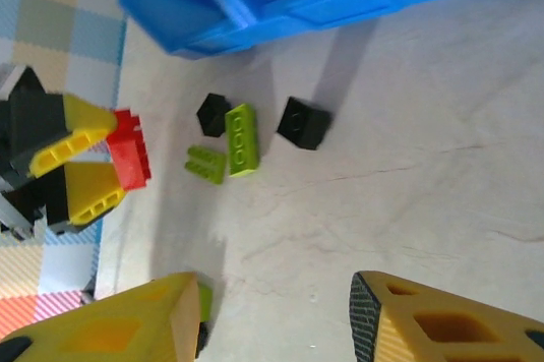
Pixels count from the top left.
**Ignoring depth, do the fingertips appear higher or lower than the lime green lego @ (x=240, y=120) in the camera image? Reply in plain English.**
The fingertips are lower in the camera image.

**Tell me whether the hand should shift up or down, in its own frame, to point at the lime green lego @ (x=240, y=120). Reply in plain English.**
For pointing at the lime green lego @ (x=240, y=120), the required vertical shift in the gripper's own frame is down.

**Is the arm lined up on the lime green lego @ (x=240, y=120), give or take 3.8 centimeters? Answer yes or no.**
no

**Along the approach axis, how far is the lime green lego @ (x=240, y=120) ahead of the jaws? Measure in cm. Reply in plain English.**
In the pointing direction, the distance still to close between the jaws and the lime green lego @ (x=240, y=120) is 28.0 centimeters.

